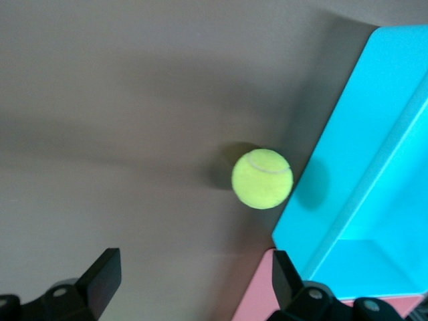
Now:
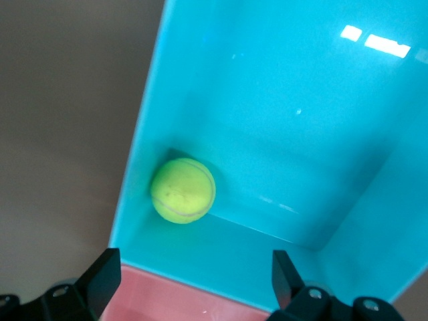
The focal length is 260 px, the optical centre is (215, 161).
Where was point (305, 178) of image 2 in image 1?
[377, 202]
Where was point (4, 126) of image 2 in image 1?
[170, 228]
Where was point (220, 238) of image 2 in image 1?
[336, 256]
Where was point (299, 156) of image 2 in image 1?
[375, 191]
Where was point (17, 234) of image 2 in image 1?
[166, 300]
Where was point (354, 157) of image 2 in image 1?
[406, 182]
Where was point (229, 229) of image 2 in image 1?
[334, 246]
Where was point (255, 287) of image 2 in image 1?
[375, 281]
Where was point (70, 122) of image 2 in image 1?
[225, 211]
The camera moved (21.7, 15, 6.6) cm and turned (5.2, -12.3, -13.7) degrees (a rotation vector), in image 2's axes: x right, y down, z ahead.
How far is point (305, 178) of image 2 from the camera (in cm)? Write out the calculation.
Same point in image 1: (377, 202)
Lens distortion: small
Without the rotation = (377, 202) rotated by (-5.2, 12.3, 13.7) degrees = (452, 289)
Shift in x = 452 - 305 = 147 px
Pixels from centre = 452 - 215 = 237 px
Depth = (focal length · move right - pixels from centre · move ahead) / shift = (260 · 21.7 - 237 · 6.6) / 147 = (5642 - 1564.2) / 147 = 4077.8 / 147 = 27.7 cm
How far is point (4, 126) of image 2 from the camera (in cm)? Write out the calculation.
Same point in image 1: (170, 228)
Lens distortion: small
Without the rotation = (170, 228) rotated by (-5.2, 12.3, 13.7) degrees = (208, 246)
Shift in x = 208 - 4 = 204 px
Pixels from centre = 208 - 215 = -7 px
Depth = (focal length · move right - pixels from centre · move ahead) / shift = (260 · 21.7 - (-7) · 6.6) / 204 = (5642 - (-46.2)) / 204 = 5688.2 / 204 = 27.9 cm
